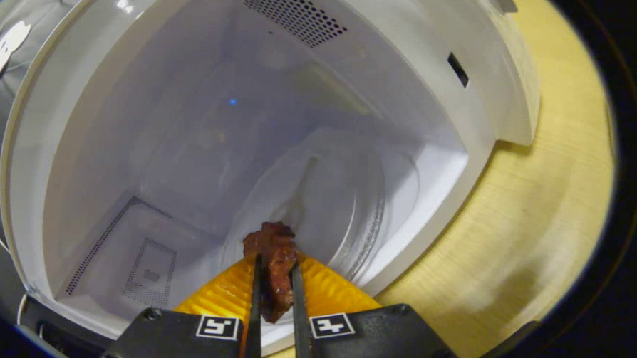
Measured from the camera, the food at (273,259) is 4.9 inches away.
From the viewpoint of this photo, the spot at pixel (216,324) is 2.3 inches away.
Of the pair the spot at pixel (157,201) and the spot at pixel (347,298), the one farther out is the spot at pixel (157,201).
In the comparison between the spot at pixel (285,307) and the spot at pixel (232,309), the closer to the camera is the spot at pixel (232,309).
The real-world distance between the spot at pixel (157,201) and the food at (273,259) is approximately 12.0 inches.
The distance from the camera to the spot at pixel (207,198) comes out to 14.1 inches.
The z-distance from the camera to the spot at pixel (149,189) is 11.8 inches.
